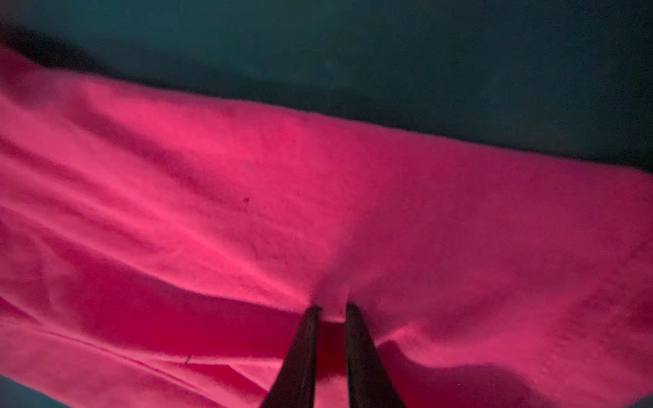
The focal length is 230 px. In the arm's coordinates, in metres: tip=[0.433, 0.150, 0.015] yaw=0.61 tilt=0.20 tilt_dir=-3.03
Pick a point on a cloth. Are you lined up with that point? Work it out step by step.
Cloth: pixel (194, 216)
Where the gripper would land: (324, 322)
Gap right in the picture ≈ -0.047 m
Gap up in the picture ≈ 0.044 m
Picture right, in the arm's axes = (cos(yaw), sin(yaw)) = (cos(0.61), sin(0.61)) = (0.820, 0.573)
Picture up, in the arm's axes = (-sin(yaw), cos(yaw)) = (-0.573, 0.820)
Move = gap right × picture right + gap up × picture up = -0.047 × (0.820, 0.573) + 0.044 × (-0.573, 0.820) = (-0.064, 0.009) m
Target = tip + move = (0.433, 0.150) + (-0.064, 0.009) = (0.369, 0.159) m
Length of the move = √((-0.064)² + 0.009²) = 0.065 m
Lined up (within 0.02 m)? 0.065 ≥ 0.02, so no
